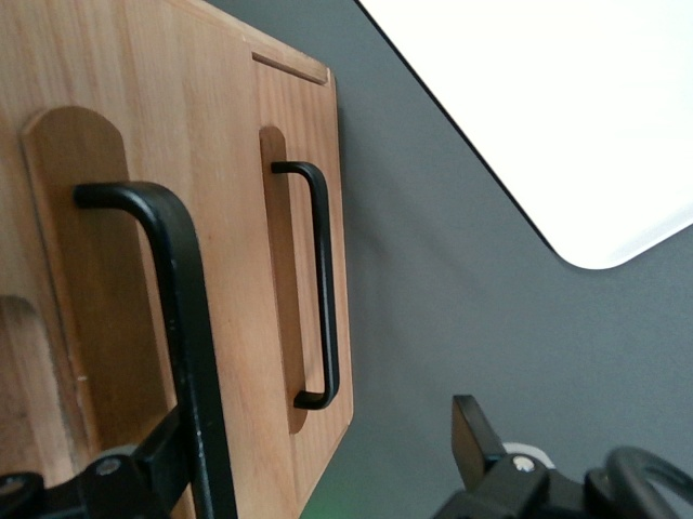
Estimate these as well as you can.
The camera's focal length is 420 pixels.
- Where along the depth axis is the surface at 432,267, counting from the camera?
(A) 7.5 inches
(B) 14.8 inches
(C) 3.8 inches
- (B)
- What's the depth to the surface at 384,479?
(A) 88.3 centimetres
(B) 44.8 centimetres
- (B)
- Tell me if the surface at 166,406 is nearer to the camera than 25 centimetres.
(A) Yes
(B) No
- (A)
